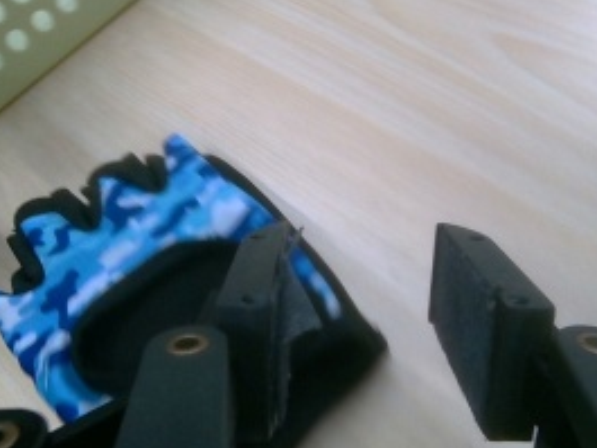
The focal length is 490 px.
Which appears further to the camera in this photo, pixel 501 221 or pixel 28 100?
pixel 28 100

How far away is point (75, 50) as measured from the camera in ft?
0.845

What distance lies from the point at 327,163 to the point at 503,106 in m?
0.071

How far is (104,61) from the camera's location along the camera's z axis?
0.818 ft

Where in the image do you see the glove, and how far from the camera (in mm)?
(120, 239), 160 mm

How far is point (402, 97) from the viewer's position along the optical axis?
0.199 m

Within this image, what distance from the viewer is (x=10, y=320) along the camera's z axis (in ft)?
0.506

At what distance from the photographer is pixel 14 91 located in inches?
9.58

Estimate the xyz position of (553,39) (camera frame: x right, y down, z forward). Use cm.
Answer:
(10.5, -7.6, 19.8)

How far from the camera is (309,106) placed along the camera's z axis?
0.207m

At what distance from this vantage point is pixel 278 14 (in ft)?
0.788

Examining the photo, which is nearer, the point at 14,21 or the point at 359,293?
the point at 359,293

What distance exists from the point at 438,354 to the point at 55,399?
105 millimetres

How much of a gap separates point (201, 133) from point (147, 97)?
39 millimetres

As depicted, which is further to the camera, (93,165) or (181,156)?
(93,165)

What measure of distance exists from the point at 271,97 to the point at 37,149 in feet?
0.364

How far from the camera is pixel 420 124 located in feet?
0.628

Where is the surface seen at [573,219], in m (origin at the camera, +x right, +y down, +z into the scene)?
(0.092, -0.001, 0.159)
